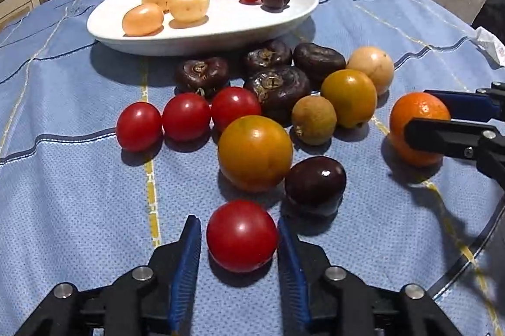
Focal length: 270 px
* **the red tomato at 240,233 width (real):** 2.9 cm
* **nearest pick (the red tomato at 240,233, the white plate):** the red tomato
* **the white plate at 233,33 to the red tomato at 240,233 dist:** 14.4 cm
